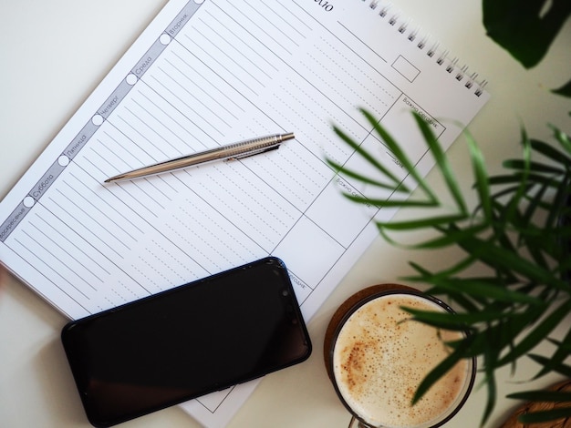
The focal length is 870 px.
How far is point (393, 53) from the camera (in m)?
0.604
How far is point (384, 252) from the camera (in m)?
0.609
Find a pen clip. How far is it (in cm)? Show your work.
Location: (253, 153)
Edges: (226, 160), (279, 145)
Size in pixels = √((279 - 226)² + (160 - 145)²) = 55 px
Actual size ≈ 3.8 cm
Distance = focal length · actual size / size in pixels = 870 · 3.8 / 55 = 60.1 cm
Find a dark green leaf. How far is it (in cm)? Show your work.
Location: (454, 318)
Edges: (402, 308), (508, 315)
Size in pixels = √((508 - 402)² + (315 - 308)²) = 106 px
Actual size ≈ 5.5 cm
Distance = focal length · actual size / size in pixels = 870 · 5.5 / 106 = 45.1 cm
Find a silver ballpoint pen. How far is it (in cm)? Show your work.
Location: (211, 156)
Edges: (105, 181), (293, 136)
Size in pixels = √((293 - 105)² + (181 - 136)²) = 193 px
Actual size ≈ 13.3 cm
Distance = focal length · actual size / size in pixels = 870 · 13.3 / 193 = 60.0 cm
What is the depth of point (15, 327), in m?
0.609
